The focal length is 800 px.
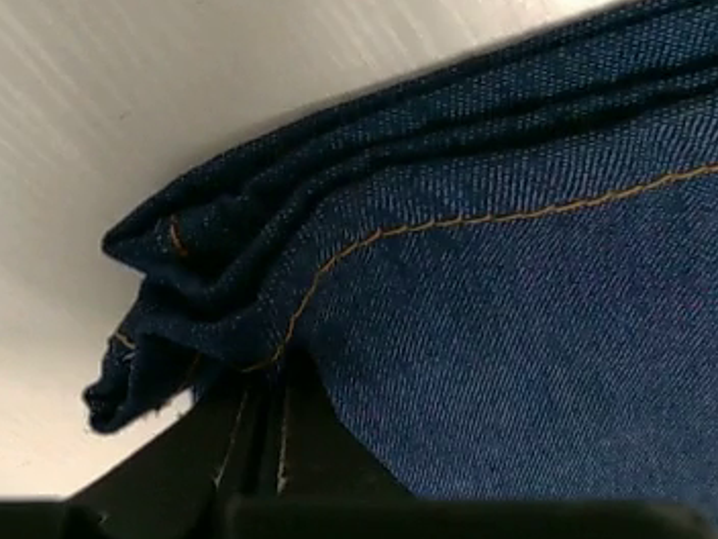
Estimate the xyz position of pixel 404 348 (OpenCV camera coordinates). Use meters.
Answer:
(0.007, 0.013, 0.135)

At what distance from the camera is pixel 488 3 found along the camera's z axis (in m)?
0.103

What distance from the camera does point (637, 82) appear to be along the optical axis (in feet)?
0.359

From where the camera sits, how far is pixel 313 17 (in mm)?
104

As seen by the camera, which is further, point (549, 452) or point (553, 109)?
point (549, 452)

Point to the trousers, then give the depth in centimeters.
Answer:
(645,252), 12.4 centimeters

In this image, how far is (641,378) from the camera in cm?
14.2

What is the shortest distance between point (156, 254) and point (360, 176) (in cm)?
3.5

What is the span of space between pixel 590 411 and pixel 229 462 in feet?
0.258

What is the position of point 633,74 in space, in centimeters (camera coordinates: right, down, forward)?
(3.6, -2.6, 10.9)

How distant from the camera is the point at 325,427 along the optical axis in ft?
0.339

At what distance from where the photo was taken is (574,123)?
113 millimetres

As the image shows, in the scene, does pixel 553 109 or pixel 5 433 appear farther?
pixel 5 433

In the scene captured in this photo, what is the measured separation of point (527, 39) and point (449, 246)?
3.2 cm

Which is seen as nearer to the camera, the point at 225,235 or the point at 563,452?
the point at 225,235

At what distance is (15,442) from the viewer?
171mm

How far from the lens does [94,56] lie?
0.356ft
